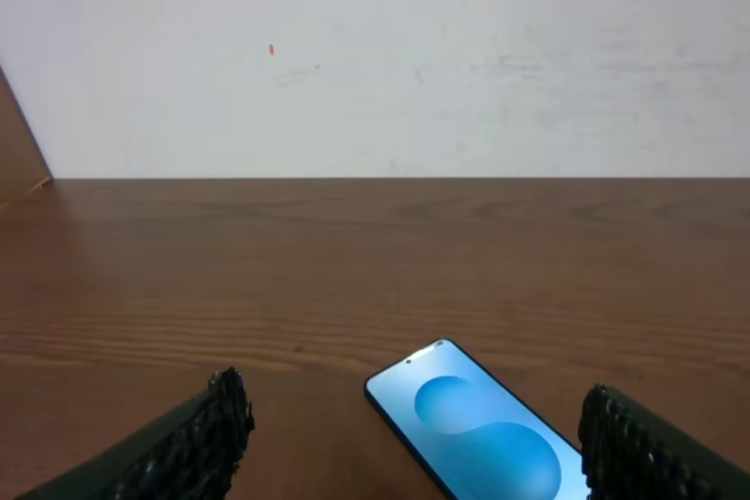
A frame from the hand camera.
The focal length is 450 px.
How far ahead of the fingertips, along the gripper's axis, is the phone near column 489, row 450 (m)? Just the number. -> 0.112
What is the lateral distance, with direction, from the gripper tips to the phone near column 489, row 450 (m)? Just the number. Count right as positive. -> 0.044
